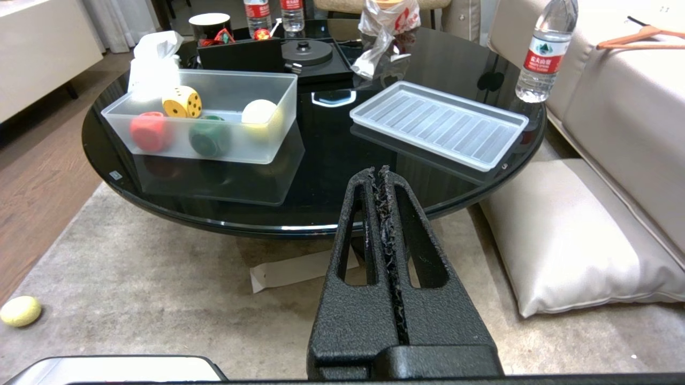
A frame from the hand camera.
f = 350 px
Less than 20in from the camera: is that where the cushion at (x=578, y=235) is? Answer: Nope.
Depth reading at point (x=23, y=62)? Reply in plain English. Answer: Close to 52.8in.
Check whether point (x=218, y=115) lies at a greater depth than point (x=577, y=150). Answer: Nope.
